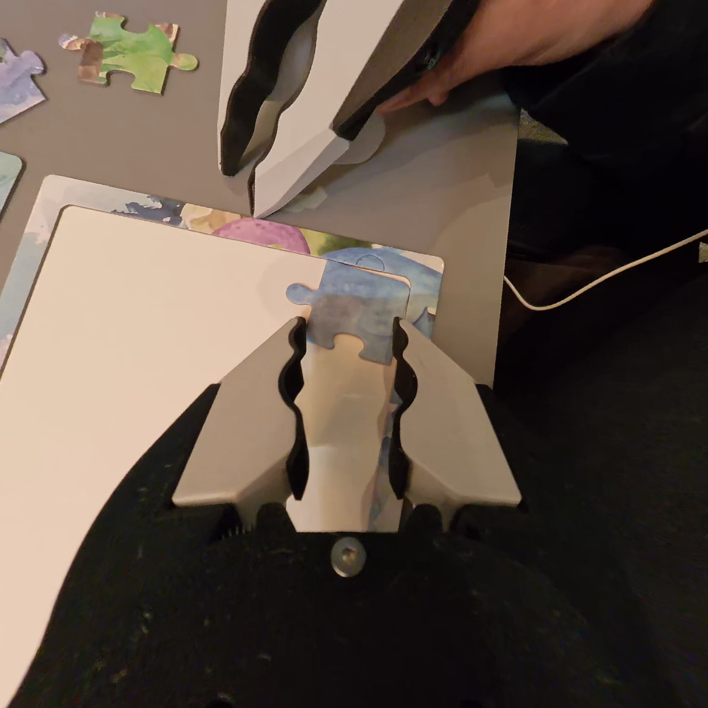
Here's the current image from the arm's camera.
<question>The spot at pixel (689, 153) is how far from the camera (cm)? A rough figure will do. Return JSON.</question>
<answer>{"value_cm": 16}</answer>
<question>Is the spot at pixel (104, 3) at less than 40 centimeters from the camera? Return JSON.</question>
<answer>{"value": true}</answer>
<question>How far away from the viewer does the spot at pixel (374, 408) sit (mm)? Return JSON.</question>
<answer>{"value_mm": 150}</answer>
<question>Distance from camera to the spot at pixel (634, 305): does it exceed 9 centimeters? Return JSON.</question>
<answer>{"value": true}</answer>
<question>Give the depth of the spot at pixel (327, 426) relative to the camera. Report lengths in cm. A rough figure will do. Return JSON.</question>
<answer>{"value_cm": 15}</answer>
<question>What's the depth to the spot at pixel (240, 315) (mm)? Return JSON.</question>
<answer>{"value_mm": 153}</answer>
